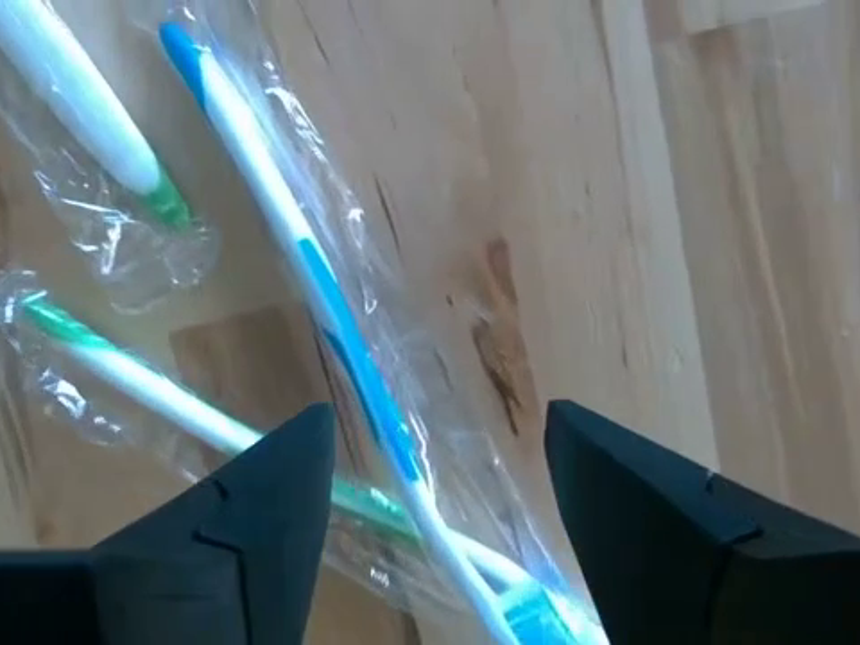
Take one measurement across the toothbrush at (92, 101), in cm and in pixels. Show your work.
Real size ≈ 1.4 cm
Endpoints: (64, 124), (110, 87)
Size in pixels = √((110 − 64)² + (124 − 87)²) = 59 px
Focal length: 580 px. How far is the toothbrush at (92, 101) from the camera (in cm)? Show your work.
Depth = focal length × real size / size in pixels = 580 × 1.4 / 59 = 13.8 cm
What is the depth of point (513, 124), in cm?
14.1
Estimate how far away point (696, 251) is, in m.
0.145
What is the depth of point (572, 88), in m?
0.140
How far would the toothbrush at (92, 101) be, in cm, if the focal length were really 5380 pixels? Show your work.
Depth = focal length × real size / size in pixels = 5380 × 1.4 / 59 = 127.7 cm
